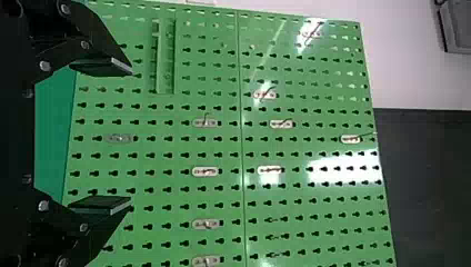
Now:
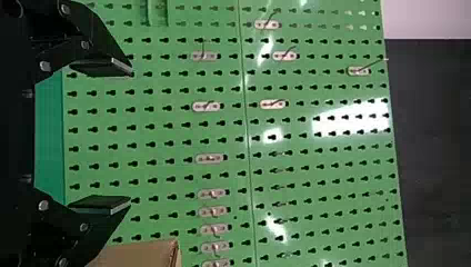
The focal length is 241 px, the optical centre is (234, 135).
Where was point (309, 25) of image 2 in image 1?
[304, 95]
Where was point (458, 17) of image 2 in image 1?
[437, 89]
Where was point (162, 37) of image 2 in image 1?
[168, 104]
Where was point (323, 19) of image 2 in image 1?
[317, 91]
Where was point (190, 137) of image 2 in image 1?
[188, 201]
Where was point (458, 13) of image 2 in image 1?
[437, 86]
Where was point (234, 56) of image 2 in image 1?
[234, 123]
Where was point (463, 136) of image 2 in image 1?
[454, 202]
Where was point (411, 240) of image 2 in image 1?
out of view
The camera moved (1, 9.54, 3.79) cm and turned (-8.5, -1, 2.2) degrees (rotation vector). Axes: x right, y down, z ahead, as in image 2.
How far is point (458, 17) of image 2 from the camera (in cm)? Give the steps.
Same point in image 1: (437, 89)
Lens distortion: small
With the camera's turn undone = (437, 89) rotated by (8.5, 1, -2.2) degrees = (451, 41)
Parallax in y = 41 - 17 = 24 px
Pixels from centre = 41 - 135 = -94 px
Depth = (focal length * move down - pixels from centre * move ahead) / parallax = (241 * 9.54 - (-94) * 3.79) / 24 = (2299.14 - (-356.26)) / 24 = 2655.4 / 24 = 110.6 cm
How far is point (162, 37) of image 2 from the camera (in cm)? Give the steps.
Same point in image 1: (168, 104)
Lens distortion: small
With the camera's turn undone = (168, 104) rotated by (8.5, 1, -2.2) degrees = (169, 70)
Parallax in y = 70 - 37 = 33 px
Pixels from centre = 70 - 135 = -65 px
Depth = (focal length * move down - pixels from centre * move ahead) / parallax = (241 * 9.54 - (-65) * 3.79) / 33 = (2299.14 - (-246.35)) / 33 = 2545.49 / 33 = 77.1 cm
